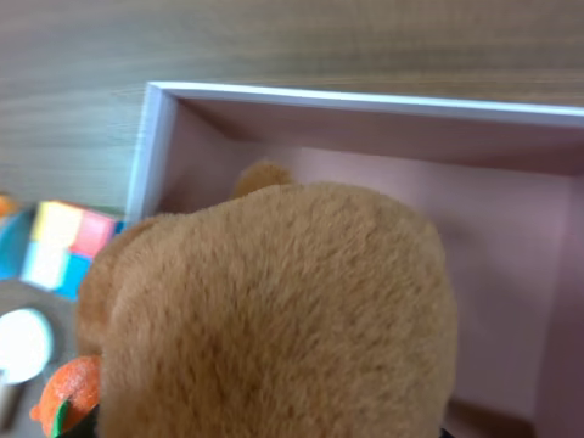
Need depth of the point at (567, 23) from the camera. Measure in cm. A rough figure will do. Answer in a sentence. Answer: Judging by eye, the point at (567, 23) is 22 cm from the camera.
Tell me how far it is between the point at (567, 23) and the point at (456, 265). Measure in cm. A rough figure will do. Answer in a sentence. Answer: The distance of the point at (567, 23) from the point at (456, 265) is about 14 cm.
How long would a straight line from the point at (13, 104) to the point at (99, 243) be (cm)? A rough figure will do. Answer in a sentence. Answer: The vector from the point at (13, 104) to the point at (99, 243) has a length of 17 cm.
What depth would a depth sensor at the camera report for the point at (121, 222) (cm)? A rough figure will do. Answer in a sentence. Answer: The point at (121, 222) appears at a camera distance of 21 cm.
